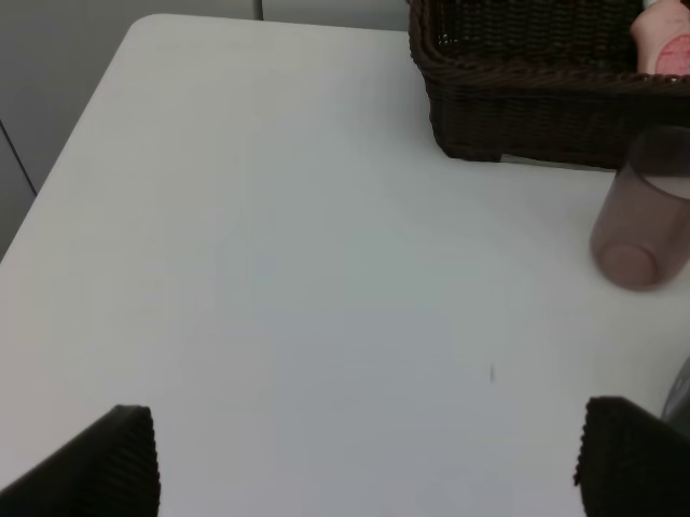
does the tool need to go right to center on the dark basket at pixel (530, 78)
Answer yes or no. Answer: Yes.
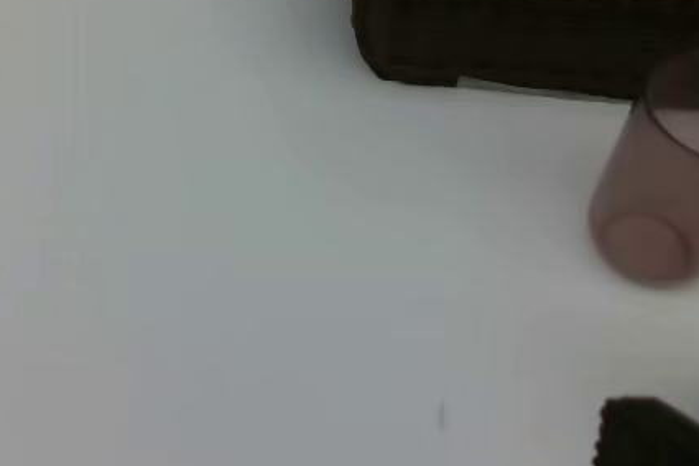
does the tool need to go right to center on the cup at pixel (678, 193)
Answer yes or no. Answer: Yes.
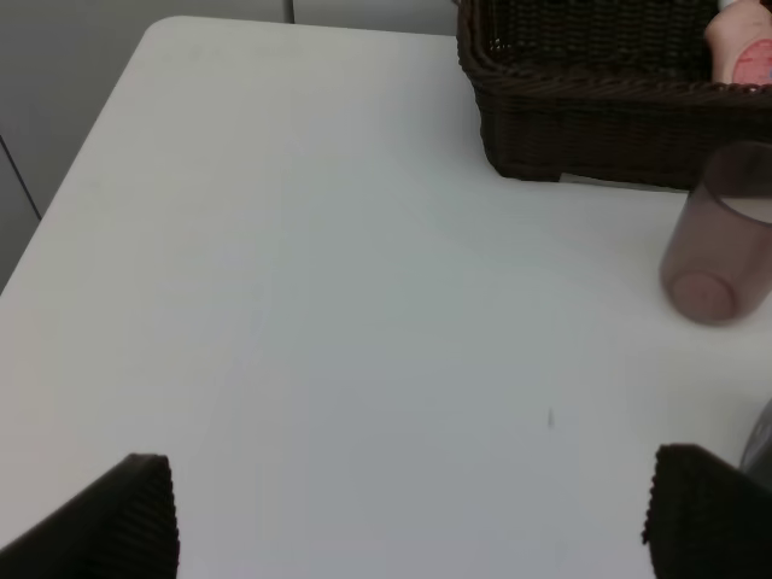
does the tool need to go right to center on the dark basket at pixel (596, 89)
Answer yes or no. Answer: Yes.
